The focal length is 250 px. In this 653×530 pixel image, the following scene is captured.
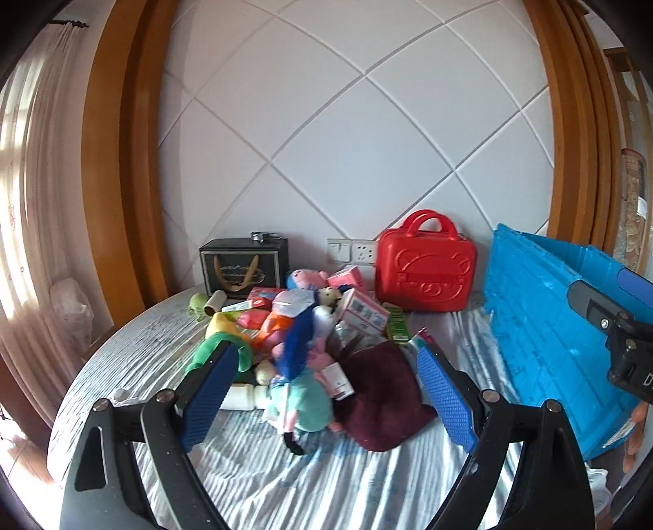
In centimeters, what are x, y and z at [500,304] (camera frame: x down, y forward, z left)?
(6.7, 48.5, -41.3)

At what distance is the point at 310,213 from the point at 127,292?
810 mm

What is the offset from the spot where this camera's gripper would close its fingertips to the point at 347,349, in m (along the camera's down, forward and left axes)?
(0.114, 0.365, -0.046)

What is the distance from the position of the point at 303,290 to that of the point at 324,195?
34.5 cm

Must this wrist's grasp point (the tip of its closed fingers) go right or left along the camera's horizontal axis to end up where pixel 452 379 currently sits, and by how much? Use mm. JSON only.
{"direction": "right", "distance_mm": 50}

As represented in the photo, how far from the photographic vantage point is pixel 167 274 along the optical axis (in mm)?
834

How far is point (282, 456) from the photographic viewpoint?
0.32 m

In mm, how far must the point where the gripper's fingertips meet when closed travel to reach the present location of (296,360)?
289

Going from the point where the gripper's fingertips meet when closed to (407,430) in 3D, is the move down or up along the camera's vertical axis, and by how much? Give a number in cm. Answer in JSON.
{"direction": "down", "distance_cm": 21.7}

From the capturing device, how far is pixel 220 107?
2.145ft

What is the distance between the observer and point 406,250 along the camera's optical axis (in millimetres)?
640

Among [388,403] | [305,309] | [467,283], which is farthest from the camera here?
[467,283]

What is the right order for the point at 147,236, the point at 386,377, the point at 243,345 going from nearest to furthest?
the point at 386,377
the point at 243,345
the point at 147,236

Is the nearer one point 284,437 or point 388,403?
point 284,437

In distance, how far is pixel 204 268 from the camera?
758 mm

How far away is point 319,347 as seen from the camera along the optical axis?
473 millimetres

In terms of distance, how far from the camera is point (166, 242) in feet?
2.68

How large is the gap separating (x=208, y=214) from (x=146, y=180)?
0.904ft

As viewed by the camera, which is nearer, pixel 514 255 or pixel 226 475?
pixel 226 475

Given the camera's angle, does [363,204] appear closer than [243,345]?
No

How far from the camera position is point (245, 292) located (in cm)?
77.4

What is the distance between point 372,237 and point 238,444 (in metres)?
0.69

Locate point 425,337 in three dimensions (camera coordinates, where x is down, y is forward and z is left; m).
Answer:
(0.138, 0.517, -0.223)

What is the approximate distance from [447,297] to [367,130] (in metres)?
0.56

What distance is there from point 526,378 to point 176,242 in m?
1.14

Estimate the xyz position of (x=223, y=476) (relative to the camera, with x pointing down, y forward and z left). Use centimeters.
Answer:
(31.0, 26.9, 15.8)

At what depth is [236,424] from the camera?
0.37 m
